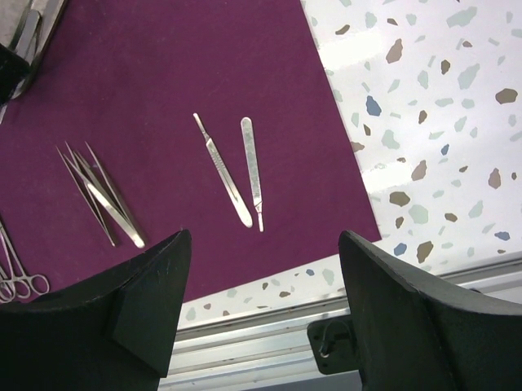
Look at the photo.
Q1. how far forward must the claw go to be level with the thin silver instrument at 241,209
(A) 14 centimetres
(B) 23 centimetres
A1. A

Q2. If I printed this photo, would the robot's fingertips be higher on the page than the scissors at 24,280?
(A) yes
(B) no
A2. A

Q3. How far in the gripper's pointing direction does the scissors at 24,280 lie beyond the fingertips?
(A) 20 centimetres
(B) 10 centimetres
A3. B

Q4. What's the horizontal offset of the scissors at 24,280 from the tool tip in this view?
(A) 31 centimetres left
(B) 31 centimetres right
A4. A

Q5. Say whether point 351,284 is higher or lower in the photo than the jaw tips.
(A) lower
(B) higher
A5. A

